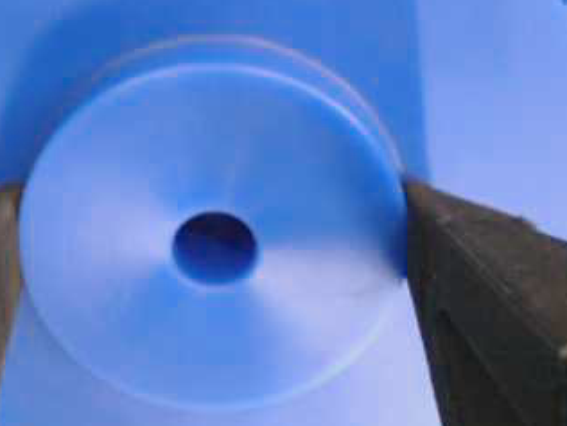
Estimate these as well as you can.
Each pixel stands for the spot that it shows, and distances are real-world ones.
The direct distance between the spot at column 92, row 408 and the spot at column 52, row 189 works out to 4.6cm.
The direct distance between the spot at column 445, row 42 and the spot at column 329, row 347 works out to 4.8cm.
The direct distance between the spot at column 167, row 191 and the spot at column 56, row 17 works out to 3.2cm.
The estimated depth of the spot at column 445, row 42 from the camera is 16.9cm.
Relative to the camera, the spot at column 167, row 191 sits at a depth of 15.7cm.
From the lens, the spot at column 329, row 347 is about 16.8cm away.
